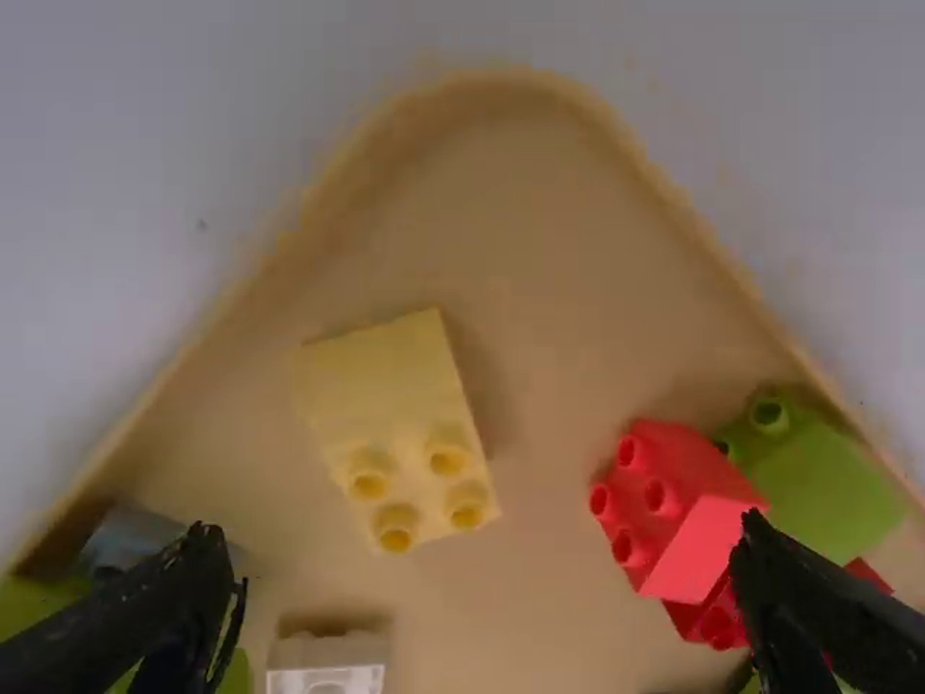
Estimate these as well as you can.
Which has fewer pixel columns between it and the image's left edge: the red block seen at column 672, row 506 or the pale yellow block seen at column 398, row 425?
the pale yellow block

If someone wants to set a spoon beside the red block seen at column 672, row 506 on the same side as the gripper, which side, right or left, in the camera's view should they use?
left

